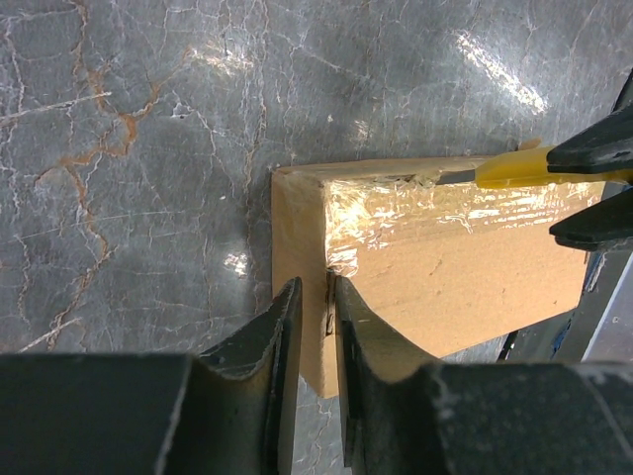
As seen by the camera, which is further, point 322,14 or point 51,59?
point 322,14

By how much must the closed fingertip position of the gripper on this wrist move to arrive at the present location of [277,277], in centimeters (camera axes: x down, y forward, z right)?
(0.0, 3.6, -2.0)

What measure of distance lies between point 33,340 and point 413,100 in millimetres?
205

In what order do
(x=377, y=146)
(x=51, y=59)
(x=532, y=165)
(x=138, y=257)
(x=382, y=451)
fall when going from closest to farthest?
(x=382, y=451) → (x=532, y=165) → (x=51, y=59) → (x=138, y=257) → (x=377, y=146)

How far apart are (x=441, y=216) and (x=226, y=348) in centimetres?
11.3

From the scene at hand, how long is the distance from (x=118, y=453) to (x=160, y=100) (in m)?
0.146

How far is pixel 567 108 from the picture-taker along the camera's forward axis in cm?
26.7

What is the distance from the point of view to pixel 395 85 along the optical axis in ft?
0.645

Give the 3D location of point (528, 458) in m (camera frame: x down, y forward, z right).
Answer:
(0.017, 0.029, 0.016)

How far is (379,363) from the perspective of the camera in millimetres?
73

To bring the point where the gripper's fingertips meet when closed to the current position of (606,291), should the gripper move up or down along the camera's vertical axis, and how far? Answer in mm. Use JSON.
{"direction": "down", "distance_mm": 30}

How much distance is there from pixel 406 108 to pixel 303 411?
179mm

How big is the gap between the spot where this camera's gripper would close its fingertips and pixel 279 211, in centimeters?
4.2

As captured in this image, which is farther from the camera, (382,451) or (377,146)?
(377,146)

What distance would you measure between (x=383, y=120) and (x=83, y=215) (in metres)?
0.143

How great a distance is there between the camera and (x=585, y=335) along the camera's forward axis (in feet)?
1.179

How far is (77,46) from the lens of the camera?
13.3 centimetres

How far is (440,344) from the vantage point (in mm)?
191

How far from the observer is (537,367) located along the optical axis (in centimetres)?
3.4

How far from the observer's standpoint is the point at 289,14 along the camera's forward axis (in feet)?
0.535

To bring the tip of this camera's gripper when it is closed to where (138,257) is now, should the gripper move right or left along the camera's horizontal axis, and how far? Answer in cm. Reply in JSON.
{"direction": "left", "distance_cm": 7.4}

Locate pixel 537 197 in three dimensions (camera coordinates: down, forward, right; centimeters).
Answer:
(-2.1, 19.3, 10.8)

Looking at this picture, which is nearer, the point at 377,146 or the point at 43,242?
the point at 43,242

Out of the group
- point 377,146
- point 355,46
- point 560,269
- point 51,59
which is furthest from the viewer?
point 560,269

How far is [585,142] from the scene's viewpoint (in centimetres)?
8.6

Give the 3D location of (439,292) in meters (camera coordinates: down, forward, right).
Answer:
(0.025, 0.180, 0.055)
